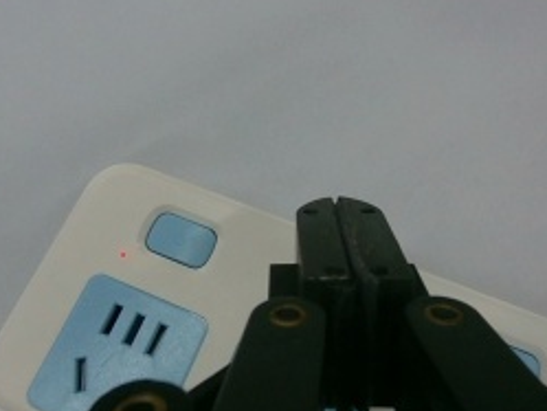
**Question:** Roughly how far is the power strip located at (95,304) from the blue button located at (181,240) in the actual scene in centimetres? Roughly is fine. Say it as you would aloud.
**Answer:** Three centimetres.

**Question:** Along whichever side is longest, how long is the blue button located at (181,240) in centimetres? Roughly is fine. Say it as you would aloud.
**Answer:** Two centimetres.

